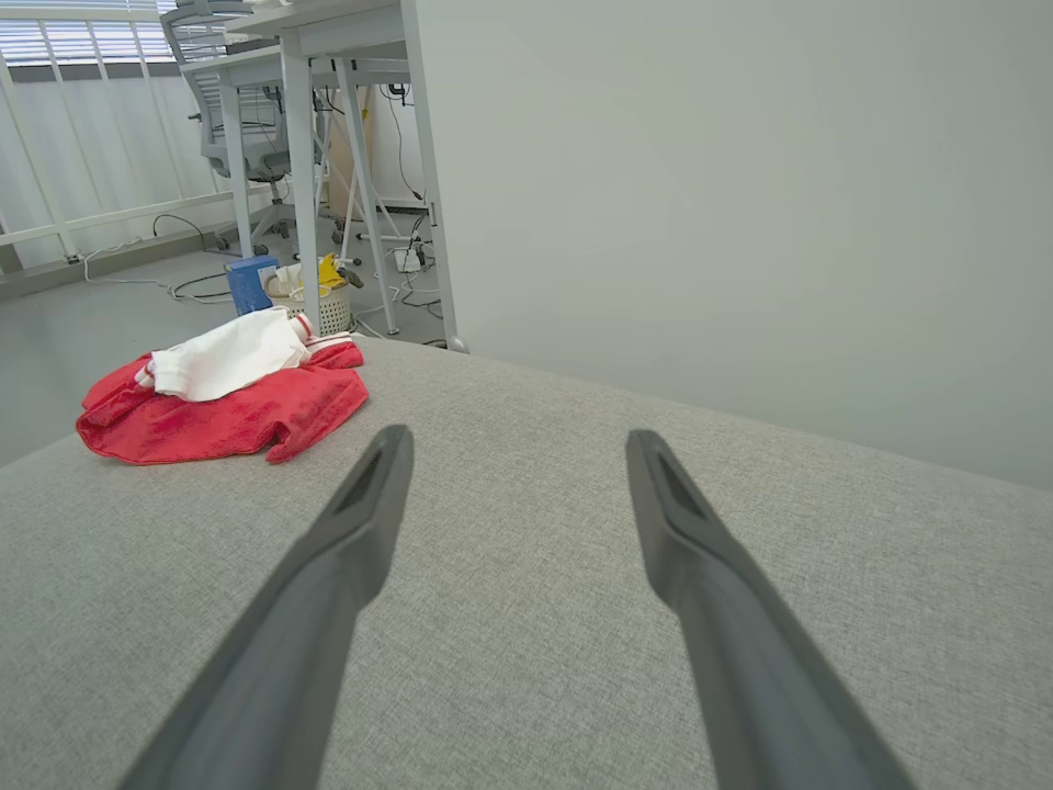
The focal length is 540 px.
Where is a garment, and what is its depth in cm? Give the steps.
Position in the image: (143, 426)
Opposite edges: (77, 422), (366, 393)
Size in pixels = sqrt((366 - 77)^2 + (422 - 393)^2) = 290 px
Physical size: about 20.9 cm
Distance = focal length * physical size / size in pixels = 540 * 20.9 / 290 = 38.9 cm
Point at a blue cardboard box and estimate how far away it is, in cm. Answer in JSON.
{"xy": [250, 272], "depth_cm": 170.6}
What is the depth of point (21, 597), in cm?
29.3
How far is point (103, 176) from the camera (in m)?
2.57
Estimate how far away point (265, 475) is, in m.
0.36
